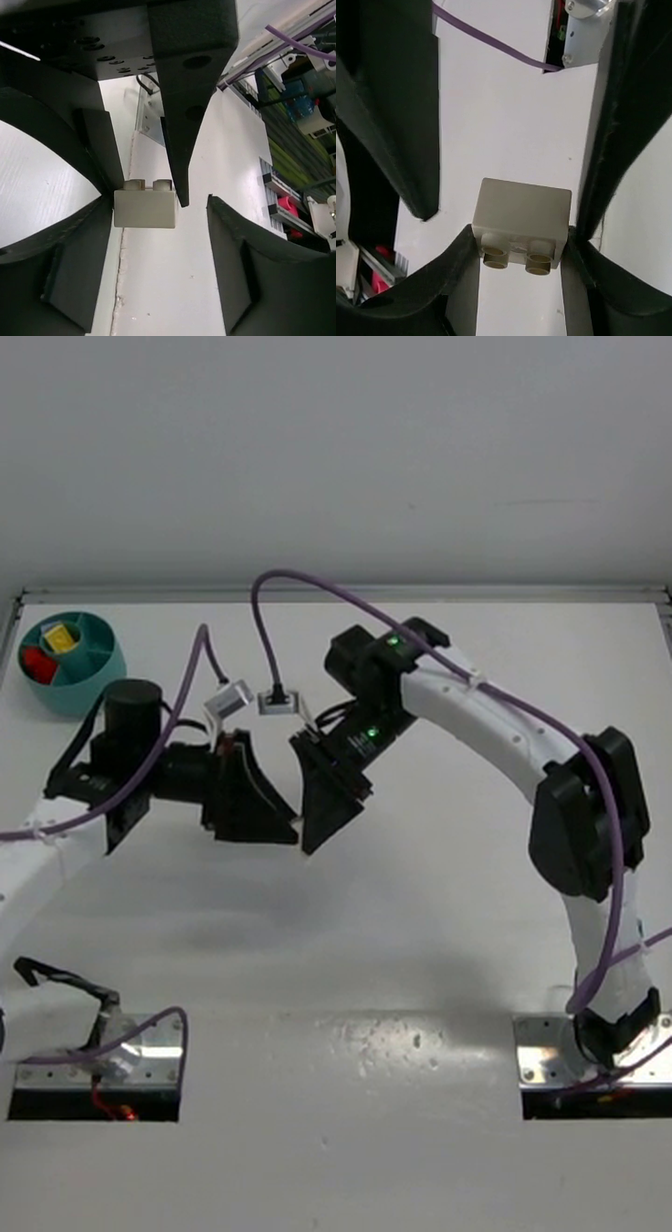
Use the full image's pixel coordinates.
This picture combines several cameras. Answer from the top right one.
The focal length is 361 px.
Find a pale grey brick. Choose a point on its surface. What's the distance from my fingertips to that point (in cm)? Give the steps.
Where the fingertips would meet: at (521, 233), depth ≈ 14.9 cm
Pale grey brick: at (521, 214), depth ≈ 12.1 cm
Ahead = object depth − fingertip depth = 12.1 − 14.9 = -2.8 cm
Right of the fingertips ≈ 0.1 cm
Down from the fingertips ≈ -1.1 cm
Straight-line distance = √(ahead² + right² + down²) = √((-2.8)² + 0.1² + (-1.1)²) = 3.0 cm
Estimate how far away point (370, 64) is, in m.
0.083
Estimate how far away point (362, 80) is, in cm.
8.1
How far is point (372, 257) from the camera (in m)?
0.922
